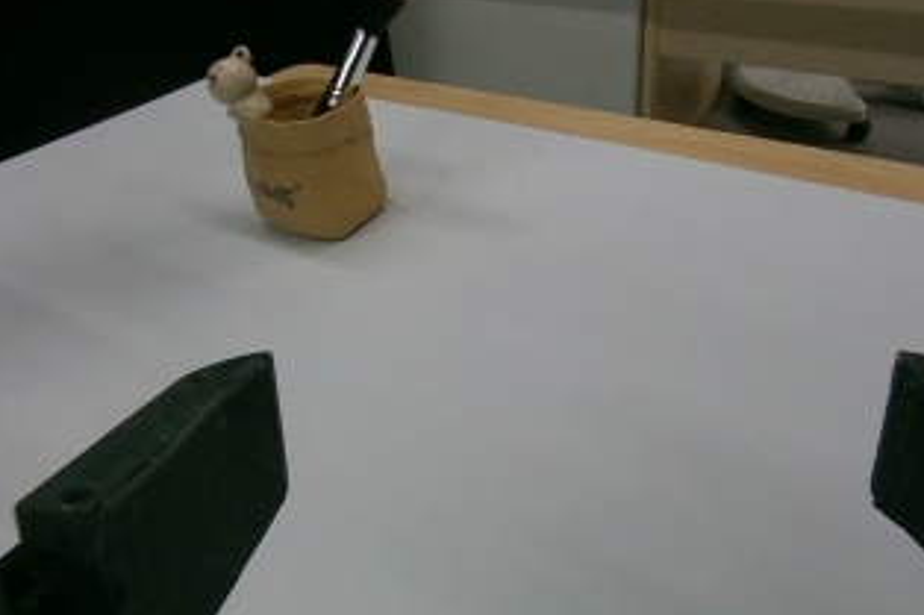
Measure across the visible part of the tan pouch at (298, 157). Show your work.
Physical size ≈ 7.8 cm
Edge pixels: (244, 170), (373, 140)
Apparent size = √((373 − 244)² + (170 − 140)²) = 132 px
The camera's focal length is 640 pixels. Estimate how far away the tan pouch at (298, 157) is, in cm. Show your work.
Depth = focal length × physical size ÷ apparent size = 640 × 7.8 ÷ 132 = 37.8 cm
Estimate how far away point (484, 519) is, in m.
0.238
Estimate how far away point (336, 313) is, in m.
0.338
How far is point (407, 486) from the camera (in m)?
0.251
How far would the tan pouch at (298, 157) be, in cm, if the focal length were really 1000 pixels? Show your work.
Depth = focal length × physical size ÷ apparent size = 1000 × 7.8 ÷ 132 = 59.1 cm
